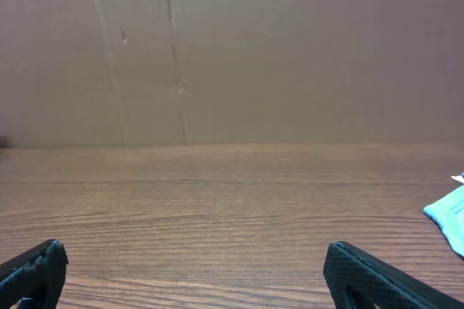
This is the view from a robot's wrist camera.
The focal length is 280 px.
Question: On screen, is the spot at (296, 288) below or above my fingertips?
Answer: below

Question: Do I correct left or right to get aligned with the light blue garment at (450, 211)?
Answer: right

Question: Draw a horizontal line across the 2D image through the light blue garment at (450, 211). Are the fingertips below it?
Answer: yes

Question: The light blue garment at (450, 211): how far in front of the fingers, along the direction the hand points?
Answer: about 22.3 cm

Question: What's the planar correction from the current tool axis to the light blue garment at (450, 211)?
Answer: right: 32.7 cm; down: 14.4 cm

